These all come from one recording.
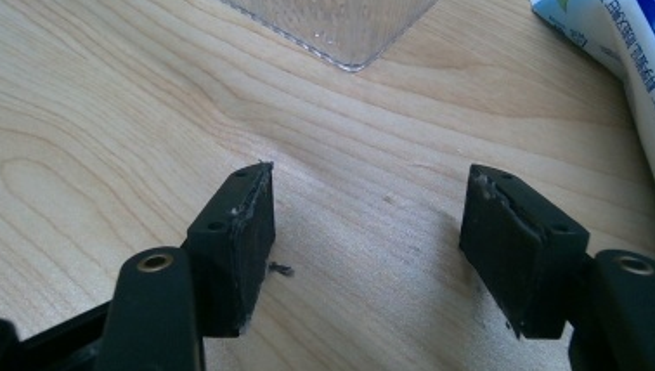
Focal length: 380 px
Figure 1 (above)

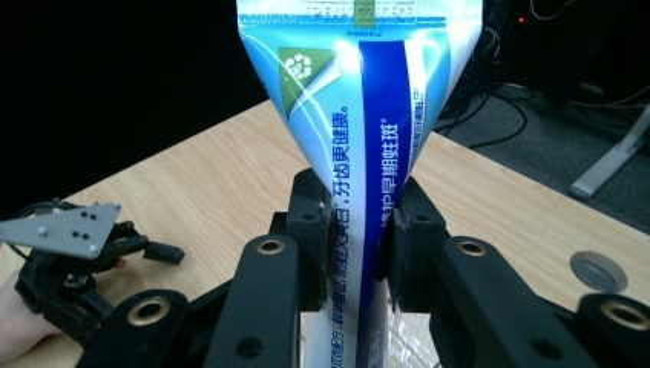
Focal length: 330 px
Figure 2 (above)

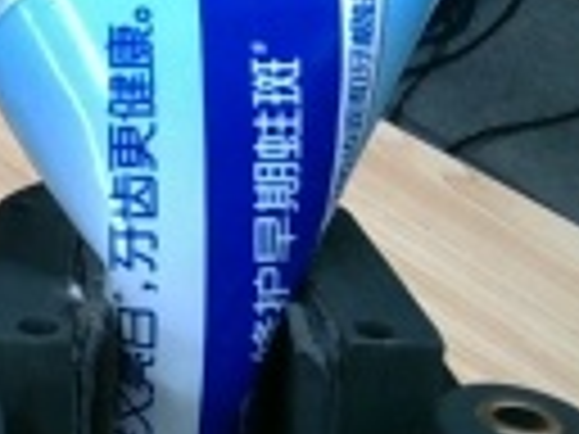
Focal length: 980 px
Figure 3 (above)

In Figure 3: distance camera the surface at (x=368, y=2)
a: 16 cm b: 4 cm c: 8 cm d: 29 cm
c
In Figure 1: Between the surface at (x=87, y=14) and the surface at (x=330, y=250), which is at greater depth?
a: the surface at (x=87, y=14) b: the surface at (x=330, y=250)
a
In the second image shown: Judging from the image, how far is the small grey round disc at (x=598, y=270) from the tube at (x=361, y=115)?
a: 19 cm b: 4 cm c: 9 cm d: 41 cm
d
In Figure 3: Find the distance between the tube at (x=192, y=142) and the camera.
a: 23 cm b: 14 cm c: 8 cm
c
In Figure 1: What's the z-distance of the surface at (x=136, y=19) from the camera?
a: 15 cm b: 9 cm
a
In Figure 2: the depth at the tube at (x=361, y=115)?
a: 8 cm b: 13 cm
a
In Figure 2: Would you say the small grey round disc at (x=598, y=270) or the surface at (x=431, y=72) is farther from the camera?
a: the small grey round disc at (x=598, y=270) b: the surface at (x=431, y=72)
a
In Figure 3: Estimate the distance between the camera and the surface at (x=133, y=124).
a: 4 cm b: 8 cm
b
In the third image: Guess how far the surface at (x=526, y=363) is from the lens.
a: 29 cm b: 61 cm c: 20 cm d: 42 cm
d
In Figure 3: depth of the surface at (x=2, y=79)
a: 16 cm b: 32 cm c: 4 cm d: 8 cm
d
